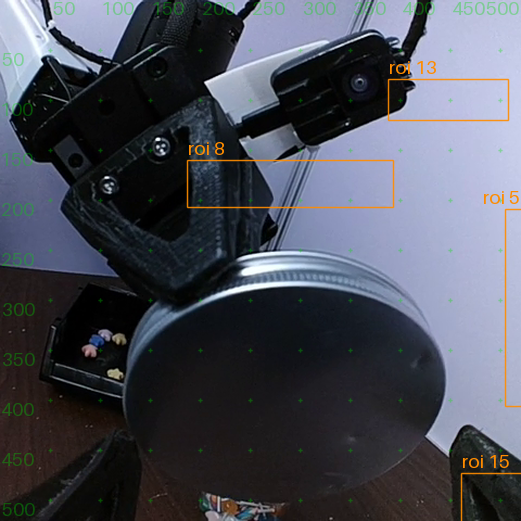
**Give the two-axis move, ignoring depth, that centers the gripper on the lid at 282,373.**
Left by 0.3 cm; up by 3.5 cm.

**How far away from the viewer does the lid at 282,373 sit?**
7.4 cm.

